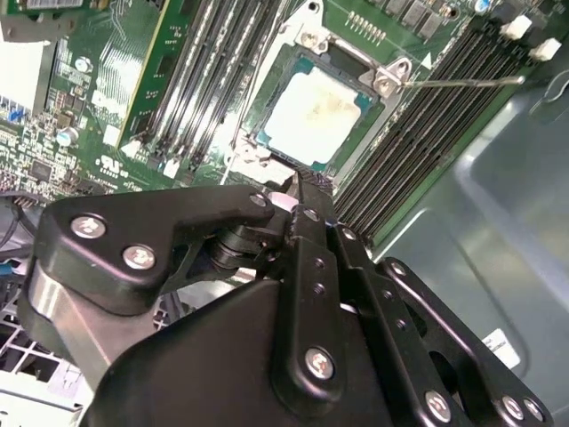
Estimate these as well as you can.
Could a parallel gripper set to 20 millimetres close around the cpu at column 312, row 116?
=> no
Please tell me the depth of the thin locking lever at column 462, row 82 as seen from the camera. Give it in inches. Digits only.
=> 7.3
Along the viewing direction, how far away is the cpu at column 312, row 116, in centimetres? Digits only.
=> 19.3
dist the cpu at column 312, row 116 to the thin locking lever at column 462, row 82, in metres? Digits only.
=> 0.081
